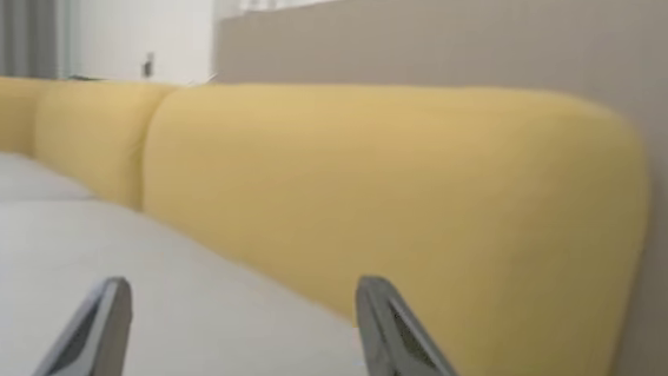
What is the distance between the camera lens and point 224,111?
124.6 centimetres

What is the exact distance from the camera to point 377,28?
1.31 meters

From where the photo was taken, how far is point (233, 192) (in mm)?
1160

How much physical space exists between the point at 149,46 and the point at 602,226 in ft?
6.14

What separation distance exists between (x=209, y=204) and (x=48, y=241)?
1.210 ft

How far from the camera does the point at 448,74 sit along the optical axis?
117.7 centimetres

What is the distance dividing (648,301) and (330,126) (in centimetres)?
53.2

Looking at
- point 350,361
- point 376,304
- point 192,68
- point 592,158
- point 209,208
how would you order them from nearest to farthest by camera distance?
point 376,304 → point 350,361 → point 592,158 → point 209,208 → point 192,68

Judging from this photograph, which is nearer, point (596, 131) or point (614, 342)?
point (596, 131)

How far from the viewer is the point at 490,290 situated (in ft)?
2.38

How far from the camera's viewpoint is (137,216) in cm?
131.2

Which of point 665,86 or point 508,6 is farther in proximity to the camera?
point 508,6

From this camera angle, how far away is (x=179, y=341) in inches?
24.43

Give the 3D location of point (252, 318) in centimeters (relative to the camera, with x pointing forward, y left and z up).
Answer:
(73.0, 10.4, -17.0)

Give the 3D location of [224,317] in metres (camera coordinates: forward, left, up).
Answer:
(0.715, 0.139, -0.166)

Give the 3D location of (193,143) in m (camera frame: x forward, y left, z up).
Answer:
(1.305, 0.319, 0.103)

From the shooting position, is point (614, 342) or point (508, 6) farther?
point (508, 6)

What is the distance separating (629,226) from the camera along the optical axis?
32.66 inches

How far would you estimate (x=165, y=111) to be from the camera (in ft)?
4.82

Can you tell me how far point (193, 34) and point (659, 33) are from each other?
139.4 cm

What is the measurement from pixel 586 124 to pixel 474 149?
0.14m

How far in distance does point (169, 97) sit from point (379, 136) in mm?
822

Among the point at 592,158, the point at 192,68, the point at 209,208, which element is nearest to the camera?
the point at 592,158
